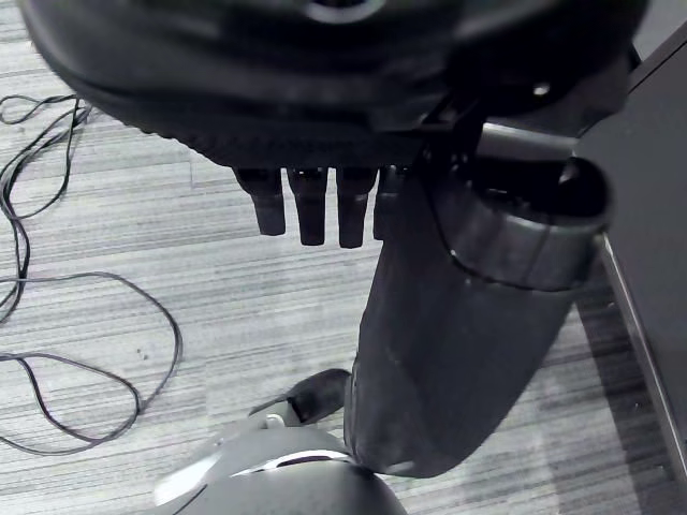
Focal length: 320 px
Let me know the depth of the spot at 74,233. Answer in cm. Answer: about 62.1 cm
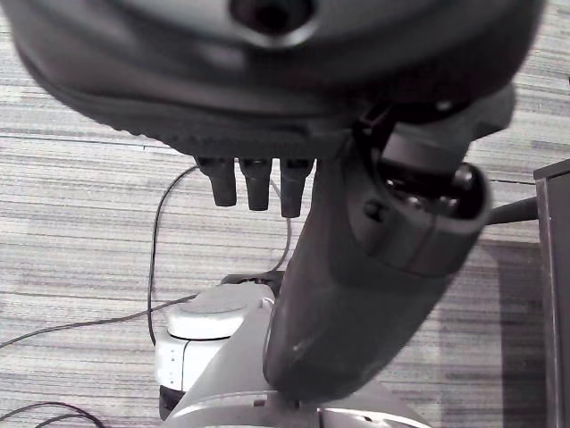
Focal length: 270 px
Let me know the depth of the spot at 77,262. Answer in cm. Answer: about 53.6 cm
